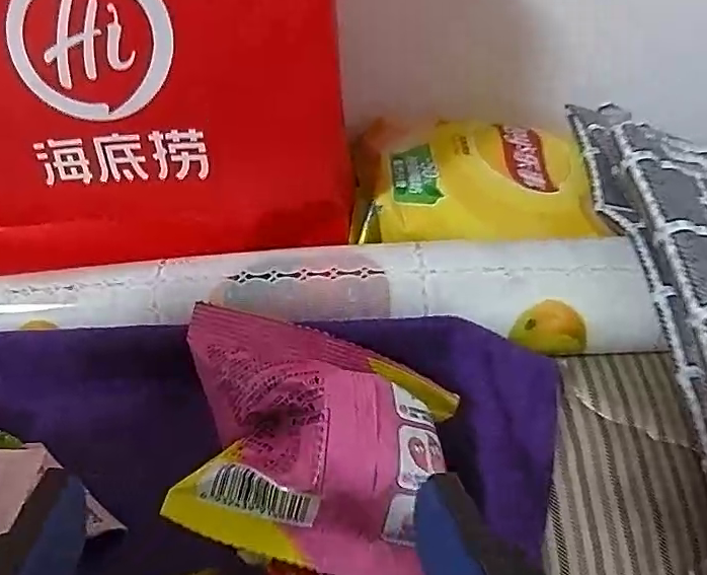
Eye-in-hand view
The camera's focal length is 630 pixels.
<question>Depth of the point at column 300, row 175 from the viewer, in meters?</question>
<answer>0.293 m</answer>
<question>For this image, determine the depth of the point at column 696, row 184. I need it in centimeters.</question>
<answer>30.6 cm</answer>
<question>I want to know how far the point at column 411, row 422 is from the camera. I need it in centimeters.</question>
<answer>19.4 cm</answer>
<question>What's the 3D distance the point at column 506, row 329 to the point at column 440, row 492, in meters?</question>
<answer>0.182 m</answer>
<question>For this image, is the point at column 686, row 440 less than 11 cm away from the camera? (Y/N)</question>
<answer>N</answer>
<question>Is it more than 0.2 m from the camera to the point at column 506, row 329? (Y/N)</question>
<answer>Y</answer>
